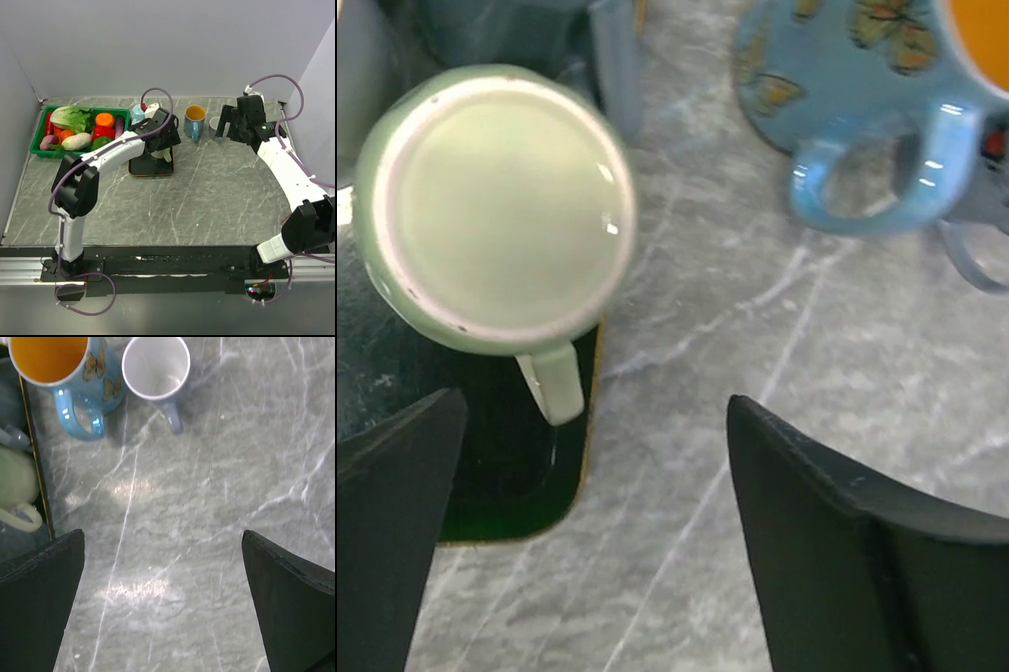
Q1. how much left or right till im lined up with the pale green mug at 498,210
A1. The lateral offset of the pale green mug at 498,210 from the gripper fingertips is 2.6 cm to the left.

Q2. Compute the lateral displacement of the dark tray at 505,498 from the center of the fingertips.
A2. In the left-right direction, the dark tray at 505,498 is displaced from the claw by 4.5 cm to the left.

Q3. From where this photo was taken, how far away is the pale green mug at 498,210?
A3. The photo places the pale green mug at 498,210 at a depth of 14.9 cm.

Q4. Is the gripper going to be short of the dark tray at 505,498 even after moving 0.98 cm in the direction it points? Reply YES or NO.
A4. YES

